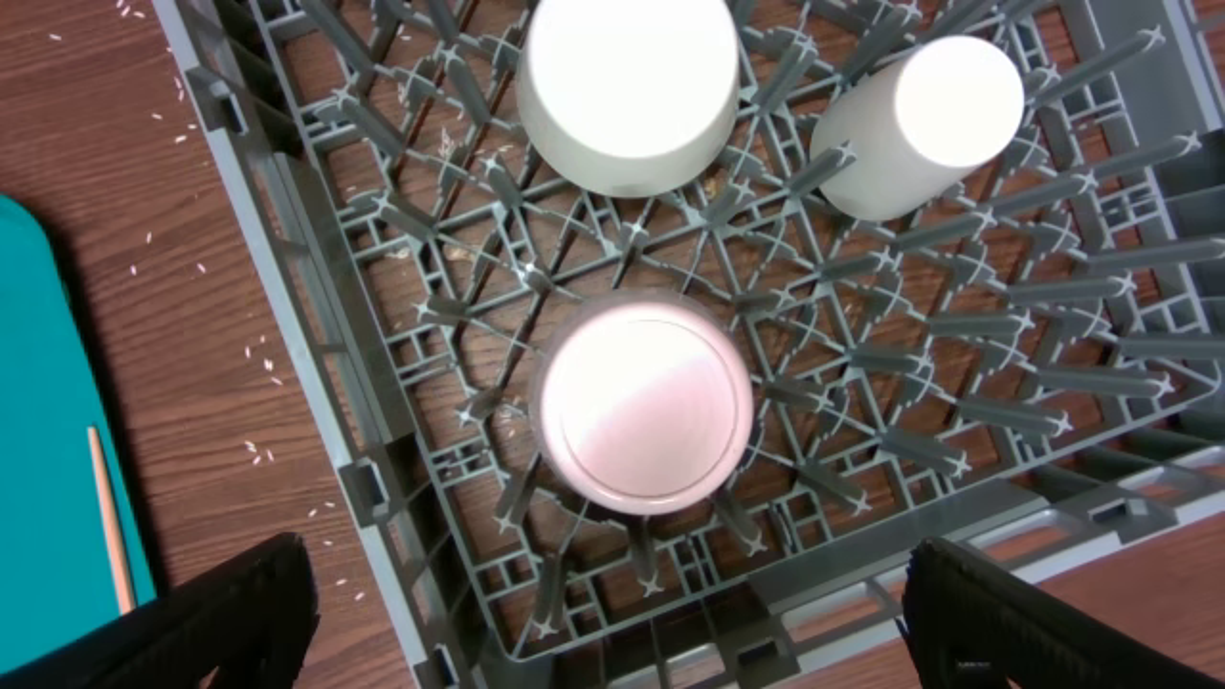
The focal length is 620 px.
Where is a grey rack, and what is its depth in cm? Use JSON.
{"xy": [383, 477], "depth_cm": 30.2}
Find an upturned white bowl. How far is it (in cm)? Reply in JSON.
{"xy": [632, 87], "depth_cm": 28.1}
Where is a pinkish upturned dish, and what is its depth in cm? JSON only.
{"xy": [647, 406], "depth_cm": 28.3}
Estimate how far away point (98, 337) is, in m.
0.37
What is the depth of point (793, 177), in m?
0.34
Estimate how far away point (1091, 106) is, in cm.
36.0
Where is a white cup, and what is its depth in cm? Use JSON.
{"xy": [919, 115], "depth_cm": 26.1}
